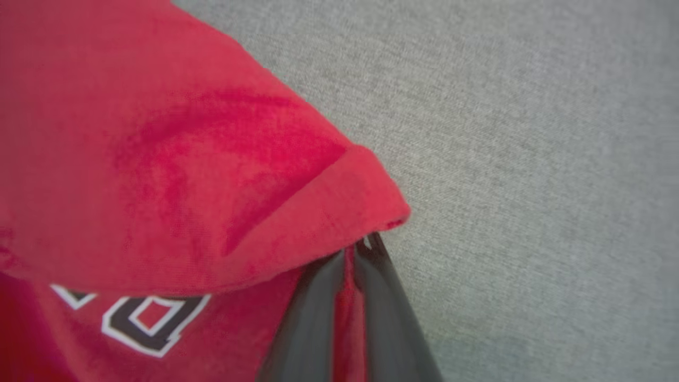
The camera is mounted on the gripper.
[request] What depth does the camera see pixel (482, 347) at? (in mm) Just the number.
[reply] 103
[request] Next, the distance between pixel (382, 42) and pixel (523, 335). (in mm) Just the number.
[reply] 136
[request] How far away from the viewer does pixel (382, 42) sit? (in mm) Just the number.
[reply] 110
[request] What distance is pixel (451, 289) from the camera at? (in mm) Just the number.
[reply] 103
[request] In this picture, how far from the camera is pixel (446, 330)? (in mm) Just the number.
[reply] 102
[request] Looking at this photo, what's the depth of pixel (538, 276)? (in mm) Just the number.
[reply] 106
